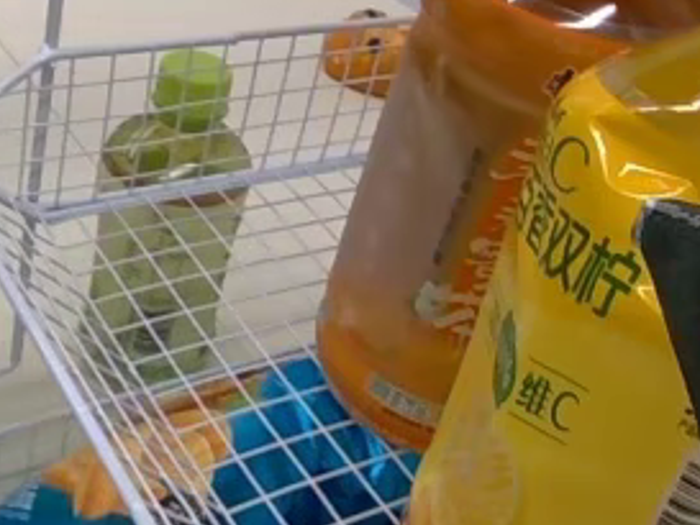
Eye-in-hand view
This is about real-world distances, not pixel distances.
Give me the direct distance from the point at (391, 347) to the point at (147, 505).
3.3 inches

Camera-to-point at (193, 70) range?
14.8 inches

Where along the depth axis is the point at (219, 234), counting from the camera?
15.3 inches

Range to the point at (593, 37)?
7.7 inches

